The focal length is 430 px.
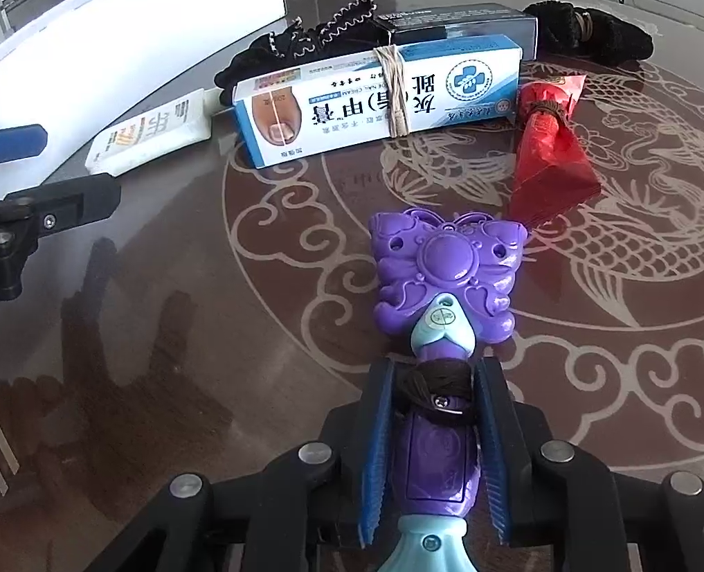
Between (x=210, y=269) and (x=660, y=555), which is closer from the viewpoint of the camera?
(x=660, y=555)

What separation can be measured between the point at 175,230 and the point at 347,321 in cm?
10.1

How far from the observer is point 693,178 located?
0.161 meters

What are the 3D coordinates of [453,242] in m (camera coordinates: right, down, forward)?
(0.031, -0.013, 0.126)

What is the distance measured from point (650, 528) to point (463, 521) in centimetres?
4.4

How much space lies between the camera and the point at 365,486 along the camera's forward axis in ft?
0.233

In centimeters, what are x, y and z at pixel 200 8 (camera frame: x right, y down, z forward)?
(-14.2, -22.9, 29.2)

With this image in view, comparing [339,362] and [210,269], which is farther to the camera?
[210,269]

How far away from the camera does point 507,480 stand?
0.216 feet

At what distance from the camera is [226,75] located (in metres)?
0.216

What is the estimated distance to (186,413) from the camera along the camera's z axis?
135mm

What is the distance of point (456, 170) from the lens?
18.4cm

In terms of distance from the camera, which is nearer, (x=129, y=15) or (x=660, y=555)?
(x=660, y=555)

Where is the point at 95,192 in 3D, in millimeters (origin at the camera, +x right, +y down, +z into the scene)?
(-101, -34, 141)

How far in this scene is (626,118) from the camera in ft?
0.646

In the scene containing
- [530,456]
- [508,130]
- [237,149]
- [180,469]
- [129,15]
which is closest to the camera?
[530,456]

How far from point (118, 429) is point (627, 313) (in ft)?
0.620

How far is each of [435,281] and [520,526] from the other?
0.257 feet

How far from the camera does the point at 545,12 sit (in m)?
0.228

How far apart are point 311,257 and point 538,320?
8.8 centimetres

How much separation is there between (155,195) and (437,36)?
0.182 meters

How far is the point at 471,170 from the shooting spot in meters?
0.183

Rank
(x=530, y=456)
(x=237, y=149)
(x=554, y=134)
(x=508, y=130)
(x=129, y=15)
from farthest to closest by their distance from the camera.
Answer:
(x=129, y=15) → (x=237, y=149) → (x=508, y=130) → (x=554, y=134) → (x=530, y=456)
